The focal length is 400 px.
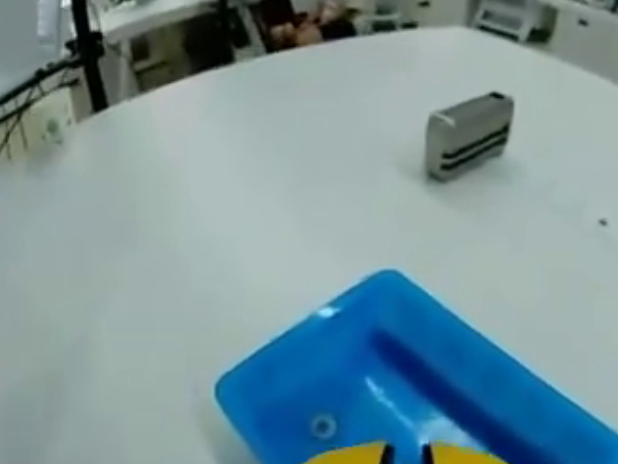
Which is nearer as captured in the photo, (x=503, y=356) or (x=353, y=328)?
(x=503, y=356)

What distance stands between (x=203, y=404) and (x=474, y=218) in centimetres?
26.8

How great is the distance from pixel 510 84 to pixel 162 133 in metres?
0.569

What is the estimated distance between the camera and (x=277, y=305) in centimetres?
28.3

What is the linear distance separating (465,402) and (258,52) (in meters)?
2.296

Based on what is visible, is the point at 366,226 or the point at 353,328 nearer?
the point at 353,328

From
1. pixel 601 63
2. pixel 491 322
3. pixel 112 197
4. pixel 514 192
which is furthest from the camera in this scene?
pixel 601 63

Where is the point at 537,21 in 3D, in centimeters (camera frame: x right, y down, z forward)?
(152.6, -155.4, 224.2)

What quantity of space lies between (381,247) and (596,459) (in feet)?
0.728

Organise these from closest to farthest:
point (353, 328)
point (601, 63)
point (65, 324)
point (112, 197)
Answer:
point (353, 328) → point (65, 324) → point (112, 197) → point (601, 63)

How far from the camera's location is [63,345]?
0.880ft

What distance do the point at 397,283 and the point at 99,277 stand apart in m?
0.258

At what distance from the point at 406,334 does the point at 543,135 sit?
0.387 metres

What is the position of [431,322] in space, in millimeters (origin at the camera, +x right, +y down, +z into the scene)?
(65, 50, 207)

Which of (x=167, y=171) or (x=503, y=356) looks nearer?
(x=503, y=356)

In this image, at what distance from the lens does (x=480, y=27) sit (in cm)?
247.3

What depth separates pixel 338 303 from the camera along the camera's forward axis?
21.5 cm

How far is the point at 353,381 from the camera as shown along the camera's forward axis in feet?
0.753

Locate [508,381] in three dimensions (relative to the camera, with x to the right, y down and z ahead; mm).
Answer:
(98, 76, 174)

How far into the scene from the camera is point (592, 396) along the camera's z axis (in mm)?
193

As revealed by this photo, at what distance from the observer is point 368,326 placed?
0.780 feet

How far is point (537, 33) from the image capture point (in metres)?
2.298

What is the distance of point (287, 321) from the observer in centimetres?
27.1
